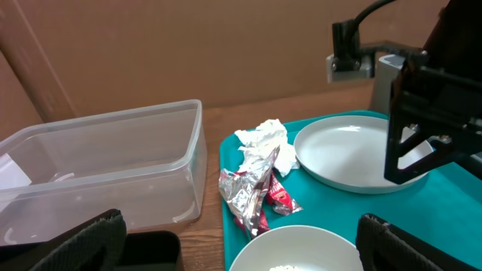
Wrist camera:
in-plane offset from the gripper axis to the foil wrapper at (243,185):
0.003 m to the right; 0.107 m down
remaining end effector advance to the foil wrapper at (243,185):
0.163 m
